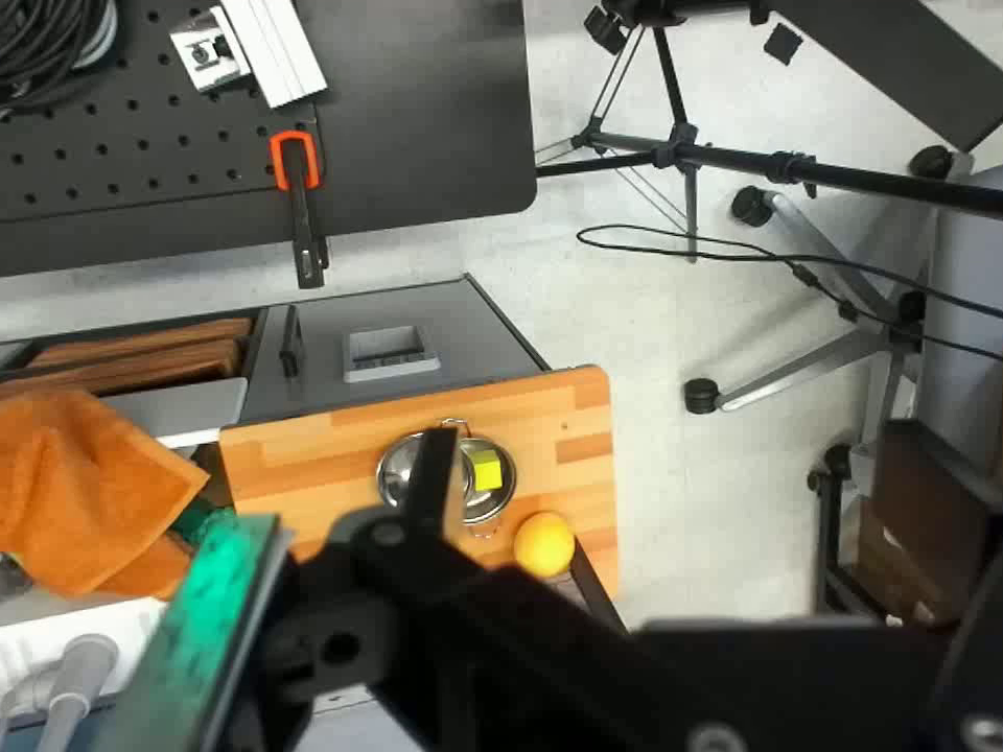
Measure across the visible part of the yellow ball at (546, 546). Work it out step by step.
Physical span ≈ 6.6 cm
Edges: (523, 523), (567, 567)
Span in pixels = √((567 − 523)² + (567 − 523)²) = 62 px
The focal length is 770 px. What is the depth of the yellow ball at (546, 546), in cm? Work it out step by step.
Depth = focal length × physical span / span in pixels = 770 × 6.6 / 62 = 82.0 cm
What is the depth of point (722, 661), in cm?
8.8
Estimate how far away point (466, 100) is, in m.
0.544
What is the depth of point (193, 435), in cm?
72.0
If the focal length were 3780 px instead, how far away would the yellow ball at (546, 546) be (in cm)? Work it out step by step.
Depth = focal length × physical span / span in pixels = 3780 × 6.6 / 62 = 402.4 cm
